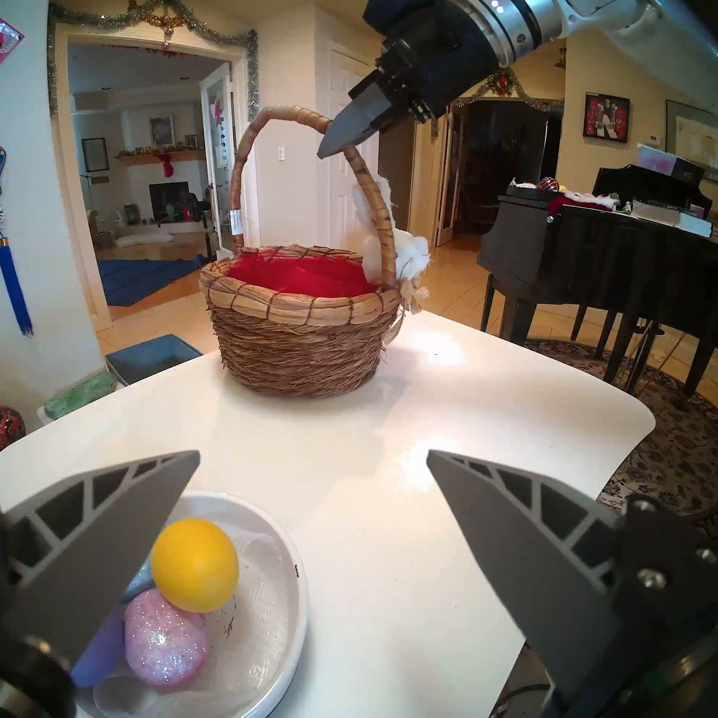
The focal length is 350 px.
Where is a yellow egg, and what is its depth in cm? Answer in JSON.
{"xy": [195, 562], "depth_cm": 15.0}
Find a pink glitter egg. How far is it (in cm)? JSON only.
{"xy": [166, 637], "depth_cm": 13.9}
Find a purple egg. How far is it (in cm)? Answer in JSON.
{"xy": [101, 654], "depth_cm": 12.0}
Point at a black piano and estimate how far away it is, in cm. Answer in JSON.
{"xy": [616, 262], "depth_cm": 92.6}
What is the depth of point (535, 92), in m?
3.203
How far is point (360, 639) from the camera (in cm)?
18.4
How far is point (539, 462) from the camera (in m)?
0.301
